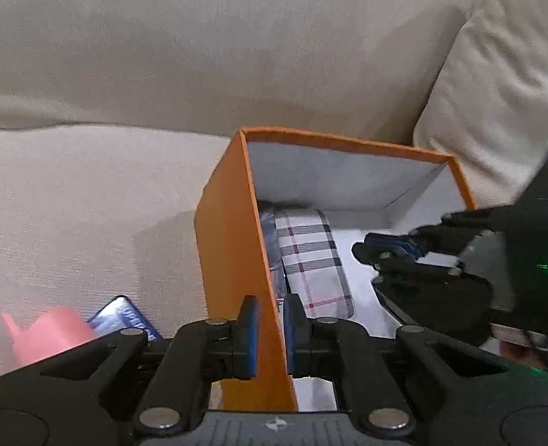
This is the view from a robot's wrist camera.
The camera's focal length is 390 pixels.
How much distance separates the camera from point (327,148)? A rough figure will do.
26 centimeters.
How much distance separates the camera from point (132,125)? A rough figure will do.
34 centimeters.
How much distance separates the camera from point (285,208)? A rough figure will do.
33 centimeters.
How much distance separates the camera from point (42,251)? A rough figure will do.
25 centimeters.
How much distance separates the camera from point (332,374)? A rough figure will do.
9 centimeters.
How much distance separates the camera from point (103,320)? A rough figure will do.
23 centimeters.
